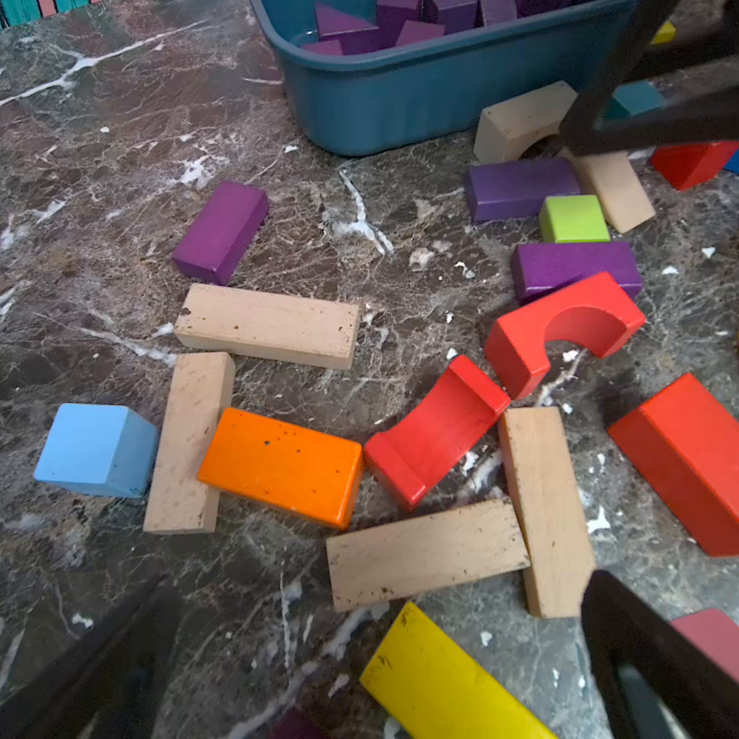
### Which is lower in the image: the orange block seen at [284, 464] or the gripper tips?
the gripper tips

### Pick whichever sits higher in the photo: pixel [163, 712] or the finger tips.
the finger tips

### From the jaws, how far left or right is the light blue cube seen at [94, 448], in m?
left: 0.111

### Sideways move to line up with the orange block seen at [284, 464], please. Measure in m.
left: 0.036

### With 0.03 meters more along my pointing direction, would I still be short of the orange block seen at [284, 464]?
yes

